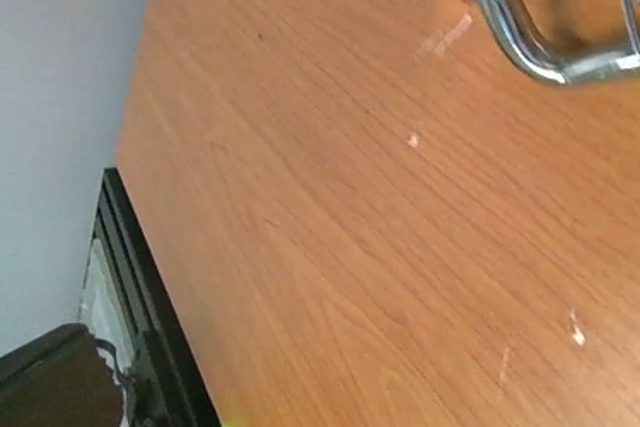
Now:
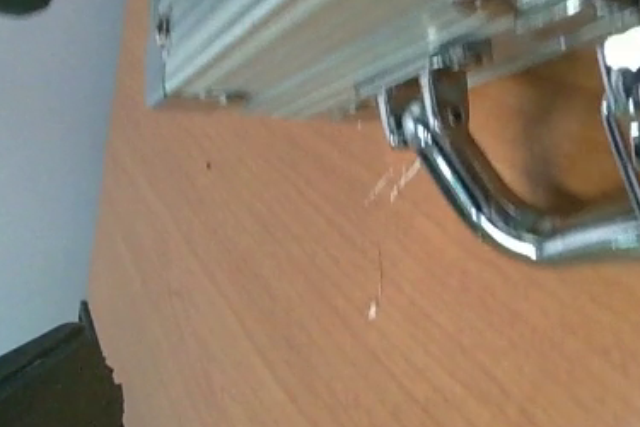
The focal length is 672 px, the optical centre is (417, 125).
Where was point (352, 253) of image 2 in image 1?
[398, 98]
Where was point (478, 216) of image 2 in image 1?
[518, 52]
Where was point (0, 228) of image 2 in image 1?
[40, 94]
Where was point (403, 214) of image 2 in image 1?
[447, 64]
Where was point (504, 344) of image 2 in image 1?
[521, 151]
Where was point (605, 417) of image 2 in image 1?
[590, 191]
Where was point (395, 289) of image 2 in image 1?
[434, 122]
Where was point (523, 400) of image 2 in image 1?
[531, 188]
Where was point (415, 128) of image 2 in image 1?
out of view
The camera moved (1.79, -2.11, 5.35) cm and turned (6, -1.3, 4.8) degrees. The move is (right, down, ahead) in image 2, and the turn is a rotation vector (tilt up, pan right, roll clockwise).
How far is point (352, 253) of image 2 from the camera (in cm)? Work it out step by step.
Same point in image 1: (398, 98)
Lens distortion: small
Without the rotation = (398, 98) rotated by (-6, 1.3, -4.8) degrees = (414, 169)
Disparity in y = 169 - 253 = -84 px
Pixels from centre = 169 - 125 = 44 px
Depth = (focal length * move down - pixels from centre * move ahead) / disparity = (672 * (-2.11) - 44 * 5.35) / (-84) = (-1417.92 - 235.4) / (-84) = -1653.32 / (-84) = 19.7 cm
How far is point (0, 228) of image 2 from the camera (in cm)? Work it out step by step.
Same point in image 1: (40, 94)
Lens distortion: small
Without the rotation = (40, 94) rotated by (-6, 1.3, -4.8) degrees = (60, 195)
Disparity in x = 60 - 0 = 60 px
Pixels from centre = 60 - 417 = -357 px
Depth = (focal length * move right - pixels from centre * move ahead) / disparity = (672 * 1.79 - (-357) * 5.35) / 60 = (1202.88 - (-1909.95)) / 60 = 3112.83 / 60 = 51.9 cm
